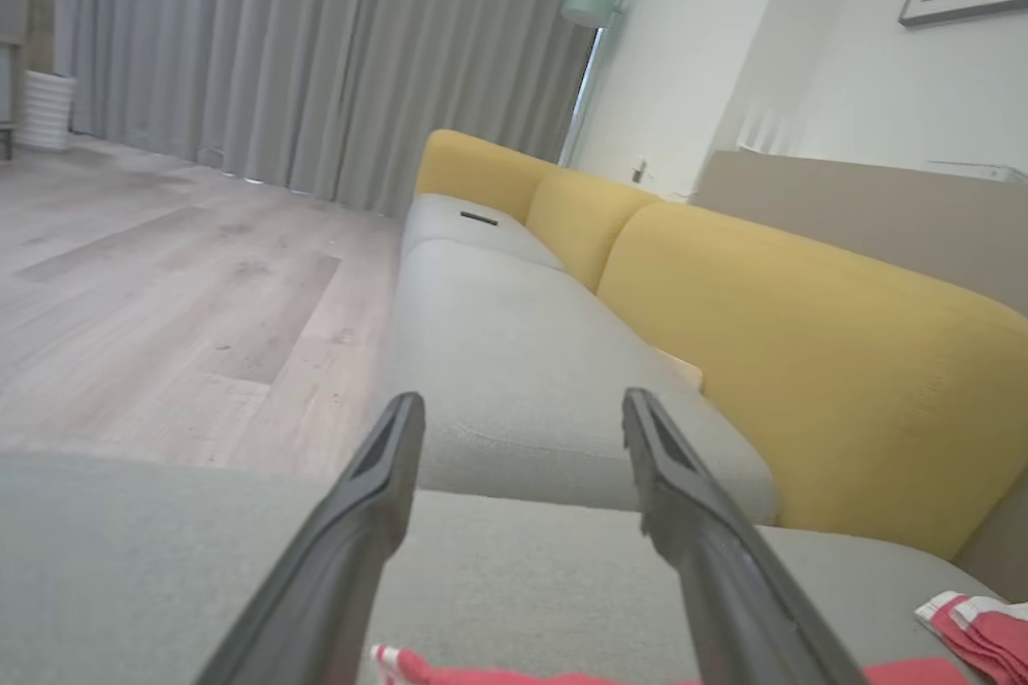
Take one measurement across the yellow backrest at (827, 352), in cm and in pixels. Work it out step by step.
Actual span ≈ 44.5 cm
Edge pixels: (780, 498), (859, 255)
Span in pixels = √((859 − 780)² + (498 − 255)²) = 256 px
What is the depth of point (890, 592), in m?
0.487
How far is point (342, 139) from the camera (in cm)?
330.4
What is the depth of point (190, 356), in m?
1.176
